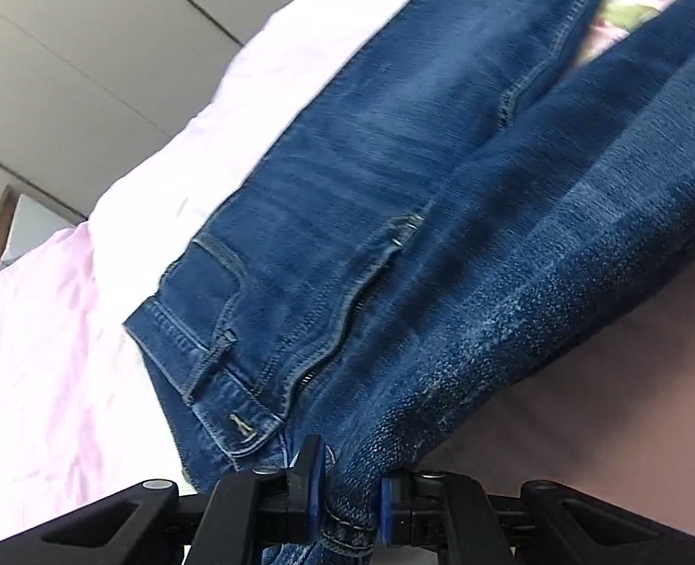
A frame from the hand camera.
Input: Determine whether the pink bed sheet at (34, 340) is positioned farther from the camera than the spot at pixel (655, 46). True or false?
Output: true
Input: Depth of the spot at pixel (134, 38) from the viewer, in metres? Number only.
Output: 1.432
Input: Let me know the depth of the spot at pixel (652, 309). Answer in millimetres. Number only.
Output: 196
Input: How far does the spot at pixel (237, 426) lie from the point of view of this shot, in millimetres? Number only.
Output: 302
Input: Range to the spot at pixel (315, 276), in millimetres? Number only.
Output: 334
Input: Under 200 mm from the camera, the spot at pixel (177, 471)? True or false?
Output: false
